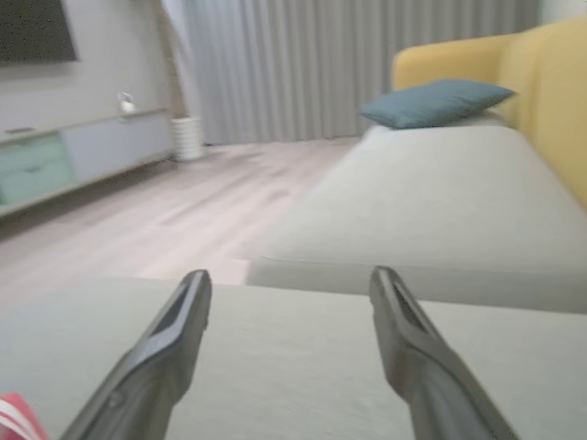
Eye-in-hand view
Camera distance of pixel <22, 148>? Use centimeters.
Roughly 205.7 centimeters
i need the depth for pixel <497, 353>
Use centimeters.
Roughly 30.5 centimeters
how far between pixel <529, 383> and pixel <22, 148>
Use centimeters.
Roughly 244.1 centimeters
From this vantage point, how far off is pixel <487, 64>? Use centimeters.
Roughly 244.4 centimeters
If I'm looking through this camera, how far away is pixel <28, 401>? Use centimeters.
Roughly 31.5 centimeters
